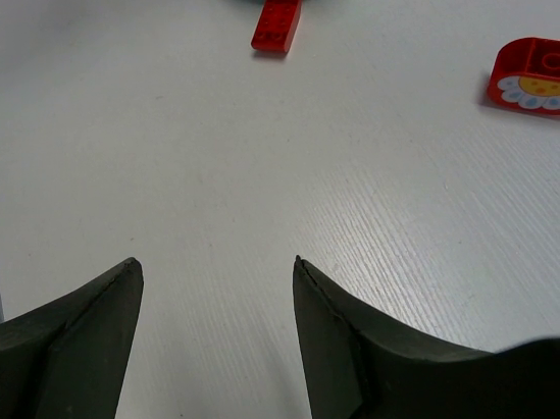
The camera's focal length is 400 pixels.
If I stand where the camera is, which way do I move my hand to go from the flat red brick located at column 275, row 20 to the curved brick located at column 527, row 75, right or left?
(a) right (b) left
Answer: a
Compared with the flat red brick located at column 275, row 20, which side edge of the frame is the curved brick located at column 527, row 75 farther from, right or left?
(a) left (b) right
Answer: a
